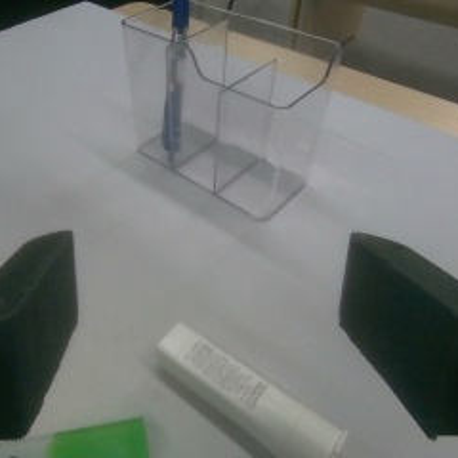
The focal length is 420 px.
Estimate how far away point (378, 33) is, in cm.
208.2
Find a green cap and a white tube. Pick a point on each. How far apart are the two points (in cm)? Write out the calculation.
Green cap: at (96, 439), depth: about 17.6 cm
White tube: at (250, 392), depth: about 18.0 cm
Difference across the image: about 6.9 cm
Depth difference = 18.0 - 17.6 = 0.4 cm
Distance = sqrt(difference across the image^2 + depth difference^2) = sqrt(6.9^2 + 0.4^2) = 6.9 cm
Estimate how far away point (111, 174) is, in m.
0.320
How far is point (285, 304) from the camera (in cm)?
23.7
